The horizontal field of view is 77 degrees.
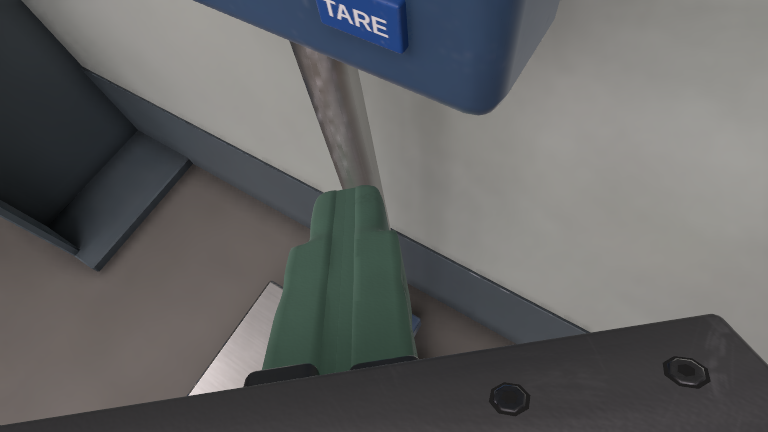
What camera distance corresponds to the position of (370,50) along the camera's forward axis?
0.175 m

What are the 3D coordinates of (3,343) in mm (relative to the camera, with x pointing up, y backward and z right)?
(-240, -906, -715)

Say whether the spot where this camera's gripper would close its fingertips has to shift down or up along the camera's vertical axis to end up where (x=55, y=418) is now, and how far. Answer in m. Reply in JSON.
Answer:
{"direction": "down", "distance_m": 0.029}

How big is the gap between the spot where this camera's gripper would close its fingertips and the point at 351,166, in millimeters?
185

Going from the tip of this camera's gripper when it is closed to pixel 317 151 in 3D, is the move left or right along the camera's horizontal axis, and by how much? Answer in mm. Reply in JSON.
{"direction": "left", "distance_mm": 74}

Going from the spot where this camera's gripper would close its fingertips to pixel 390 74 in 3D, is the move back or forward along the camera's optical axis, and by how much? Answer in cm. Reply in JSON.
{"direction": "forward", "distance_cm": 2.8}

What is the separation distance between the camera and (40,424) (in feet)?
0.220

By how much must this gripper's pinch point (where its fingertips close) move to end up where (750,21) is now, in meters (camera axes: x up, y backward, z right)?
(0.084, -0.056, 0.168)

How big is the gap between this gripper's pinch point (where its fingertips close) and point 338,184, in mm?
515

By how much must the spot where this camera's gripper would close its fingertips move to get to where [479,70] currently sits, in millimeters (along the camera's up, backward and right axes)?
(47, -2, 40)

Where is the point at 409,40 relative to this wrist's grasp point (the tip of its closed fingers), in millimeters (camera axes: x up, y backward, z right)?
(58, -7, 18)

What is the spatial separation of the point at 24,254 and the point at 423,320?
2.702 feet

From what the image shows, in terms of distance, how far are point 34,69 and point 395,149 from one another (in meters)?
0.724

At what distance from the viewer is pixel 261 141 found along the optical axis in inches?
27.21

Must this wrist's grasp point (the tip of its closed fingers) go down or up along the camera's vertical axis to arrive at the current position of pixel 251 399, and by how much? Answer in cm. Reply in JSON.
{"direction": "down", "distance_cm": 2.5}

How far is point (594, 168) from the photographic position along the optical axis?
34.3cm

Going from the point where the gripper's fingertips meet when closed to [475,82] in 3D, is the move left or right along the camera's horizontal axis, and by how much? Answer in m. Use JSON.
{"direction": "right", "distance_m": 0.040}

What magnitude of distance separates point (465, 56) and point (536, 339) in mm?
662

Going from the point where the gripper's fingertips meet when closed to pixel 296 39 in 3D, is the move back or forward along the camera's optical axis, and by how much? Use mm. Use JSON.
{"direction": "forward", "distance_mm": 45}

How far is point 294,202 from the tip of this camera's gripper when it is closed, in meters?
0.711
